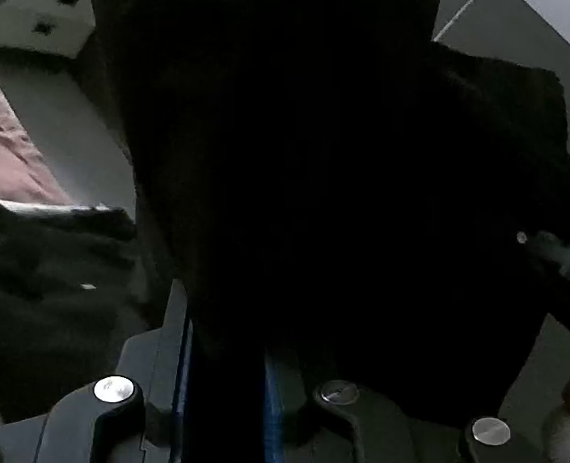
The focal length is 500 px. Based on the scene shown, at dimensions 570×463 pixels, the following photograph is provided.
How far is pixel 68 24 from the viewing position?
1.36 metres

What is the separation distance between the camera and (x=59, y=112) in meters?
1.42

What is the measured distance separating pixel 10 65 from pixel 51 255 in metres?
1.29

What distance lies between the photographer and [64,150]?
4.289 ft

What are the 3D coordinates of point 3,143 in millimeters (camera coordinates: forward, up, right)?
(583, 111, -379)

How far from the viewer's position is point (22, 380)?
0.32 metres

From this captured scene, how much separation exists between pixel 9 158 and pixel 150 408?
61.6 cm

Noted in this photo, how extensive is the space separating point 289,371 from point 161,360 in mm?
23

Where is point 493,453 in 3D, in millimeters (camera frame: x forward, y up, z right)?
(68, -36, 34)

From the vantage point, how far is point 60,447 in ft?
0.21

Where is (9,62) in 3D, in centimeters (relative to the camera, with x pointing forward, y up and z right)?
(136.9, 53.8, -90.0)

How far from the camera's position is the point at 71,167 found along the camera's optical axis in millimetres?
1282

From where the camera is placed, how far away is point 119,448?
71mm

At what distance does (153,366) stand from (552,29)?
4.061ft

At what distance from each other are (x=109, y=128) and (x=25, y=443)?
1.64m

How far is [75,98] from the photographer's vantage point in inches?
60.50

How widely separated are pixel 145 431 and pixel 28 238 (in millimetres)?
387

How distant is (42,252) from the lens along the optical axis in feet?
1.33
